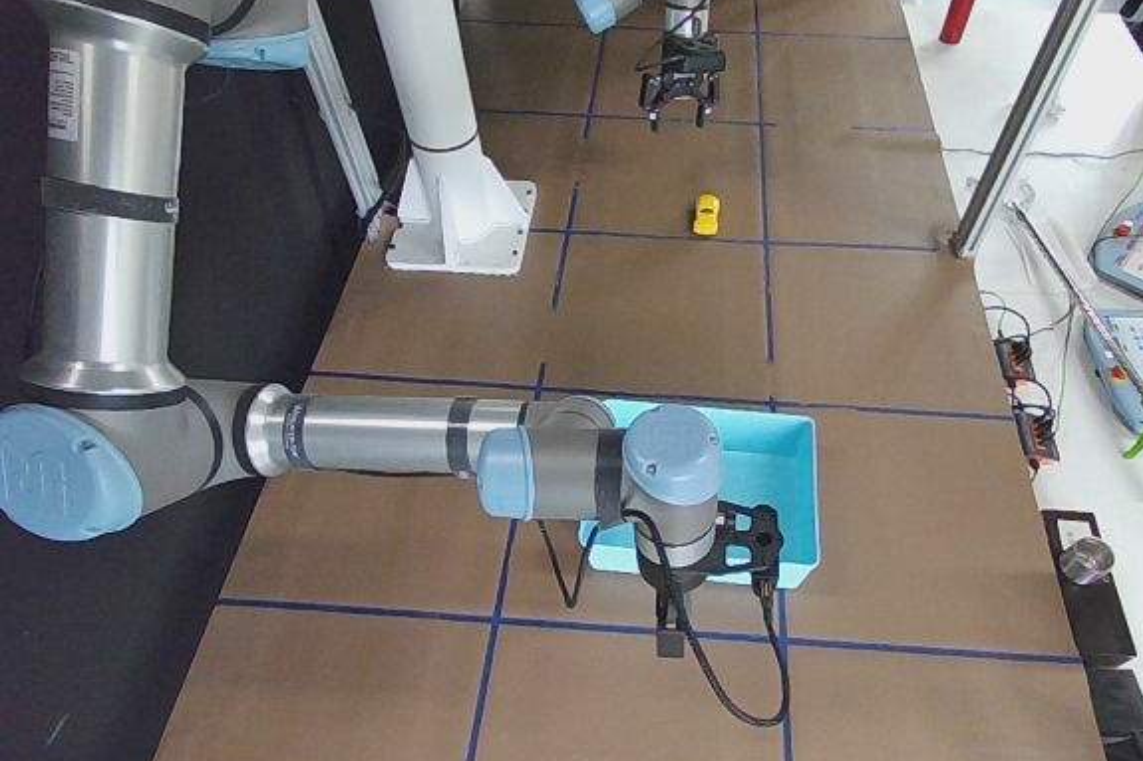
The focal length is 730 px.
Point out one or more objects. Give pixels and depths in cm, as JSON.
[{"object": "aluminium frame post", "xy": [1016, 153], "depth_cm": 124.5}, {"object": "steel cylinder weight", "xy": [1086, 561], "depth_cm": 108.4}]
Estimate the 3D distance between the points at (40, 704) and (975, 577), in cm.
120.4
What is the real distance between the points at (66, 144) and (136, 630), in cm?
73.7
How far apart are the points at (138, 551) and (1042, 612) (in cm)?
125.5
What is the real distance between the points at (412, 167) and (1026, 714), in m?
1.329
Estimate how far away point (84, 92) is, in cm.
53.4
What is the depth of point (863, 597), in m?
1.044
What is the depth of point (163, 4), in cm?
53.0
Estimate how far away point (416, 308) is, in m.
1.360
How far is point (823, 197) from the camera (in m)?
1.551
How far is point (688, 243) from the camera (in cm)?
146.3
